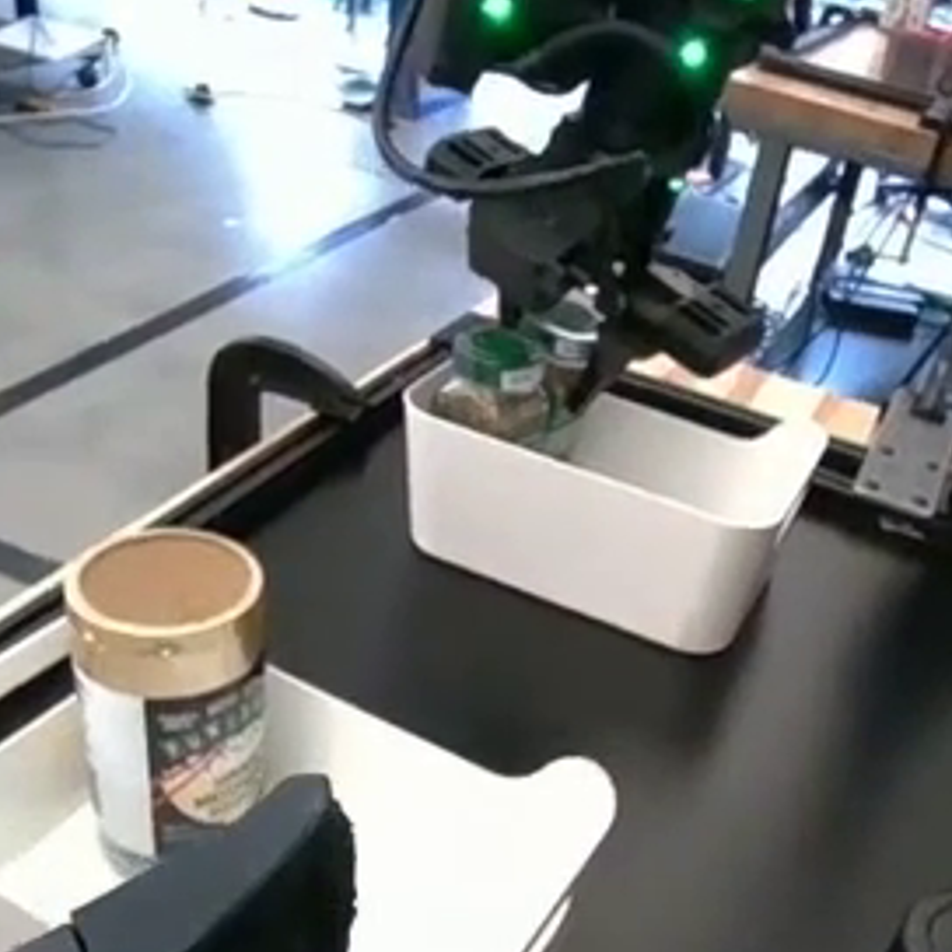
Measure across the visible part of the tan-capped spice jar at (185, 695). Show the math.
Physical span ≈ 5.5 cm
Edges: (80, 706), (265, 687)
Span in the image = sqrt((265 - 80)^2 + (706 - 687)^2) = 186 px
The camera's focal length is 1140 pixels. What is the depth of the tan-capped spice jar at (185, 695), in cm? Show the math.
Distance = focal length * physical span / span in the image = 1140 * 5.5 / 186 = 33.7 cm
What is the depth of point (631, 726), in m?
0.518
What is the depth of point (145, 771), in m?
0.357
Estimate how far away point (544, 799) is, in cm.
36.9
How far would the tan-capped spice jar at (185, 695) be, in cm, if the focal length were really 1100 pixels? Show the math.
Distance = focal length * physical span / span in the image = 1100 * 5.5 / 186 = 32.5 cm
